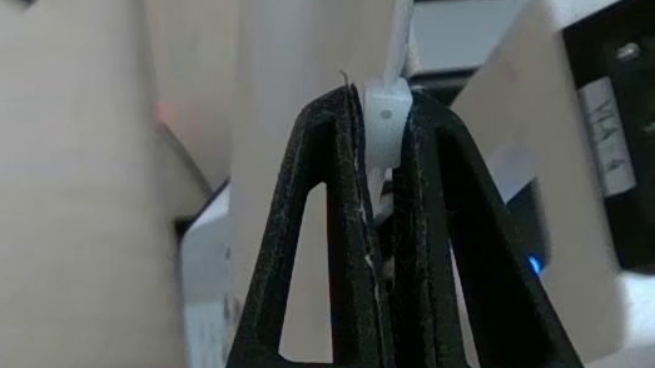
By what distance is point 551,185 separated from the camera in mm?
310

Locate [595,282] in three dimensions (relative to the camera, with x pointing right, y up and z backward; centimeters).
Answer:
(9.4, -3.4, -28.8)

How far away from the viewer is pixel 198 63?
1159mm

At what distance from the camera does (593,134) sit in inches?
11.16

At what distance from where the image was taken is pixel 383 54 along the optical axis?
0.470 feet

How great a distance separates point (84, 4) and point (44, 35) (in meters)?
0.023

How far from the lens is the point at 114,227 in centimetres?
32.1

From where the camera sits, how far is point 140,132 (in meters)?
0.343

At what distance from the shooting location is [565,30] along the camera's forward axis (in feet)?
0.968

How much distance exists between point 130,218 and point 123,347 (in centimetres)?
5.1

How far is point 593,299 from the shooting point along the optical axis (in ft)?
0.950

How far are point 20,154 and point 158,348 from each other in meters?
0.094

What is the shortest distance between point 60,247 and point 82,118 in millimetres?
54

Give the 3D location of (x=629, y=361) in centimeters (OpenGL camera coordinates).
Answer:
(11.7, -6.8, -32.1)

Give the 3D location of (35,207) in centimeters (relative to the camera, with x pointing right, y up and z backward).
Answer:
(-11.3, -0.9, -31.4)

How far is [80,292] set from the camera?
308mm
